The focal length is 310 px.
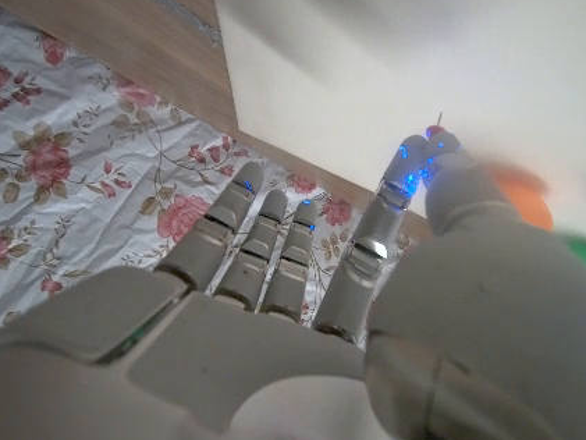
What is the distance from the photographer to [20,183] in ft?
1.404

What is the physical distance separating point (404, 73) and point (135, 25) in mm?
250

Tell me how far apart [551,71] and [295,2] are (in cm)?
12.5

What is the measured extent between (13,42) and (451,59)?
1.716 ft

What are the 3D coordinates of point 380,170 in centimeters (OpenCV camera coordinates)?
(9.1, -4.6, 32.2)

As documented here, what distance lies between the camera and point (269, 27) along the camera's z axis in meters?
0.196

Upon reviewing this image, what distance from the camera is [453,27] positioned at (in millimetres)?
140

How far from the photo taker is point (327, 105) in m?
0.249

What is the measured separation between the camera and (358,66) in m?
0.192

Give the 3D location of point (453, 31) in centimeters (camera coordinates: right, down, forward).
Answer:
(7.2, -7.7, 14.2)

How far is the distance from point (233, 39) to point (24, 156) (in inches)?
14.81

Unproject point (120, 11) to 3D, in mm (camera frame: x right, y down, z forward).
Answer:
(-147, -164, 285)

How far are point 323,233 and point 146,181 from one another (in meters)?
0.296

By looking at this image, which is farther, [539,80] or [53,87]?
[53,87]

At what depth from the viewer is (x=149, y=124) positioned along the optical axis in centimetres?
47.5

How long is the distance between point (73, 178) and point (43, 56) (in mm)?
146

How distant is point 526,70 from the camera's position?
0.143 m

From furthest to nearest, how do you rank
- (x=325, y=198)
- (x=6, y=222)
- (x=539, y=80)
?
(x=325, y=198) > (x=6, y=222) > (x=539, y=80)

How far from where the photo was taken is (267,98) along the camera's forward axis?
0.281m

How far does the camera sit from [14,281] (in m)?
0.426

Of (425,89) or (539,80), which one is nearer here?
(539,80)

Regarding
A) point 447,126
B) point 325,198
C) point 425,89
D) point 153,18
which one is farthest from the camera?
point 325,198

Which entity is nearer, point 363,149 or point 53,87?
point 363,149
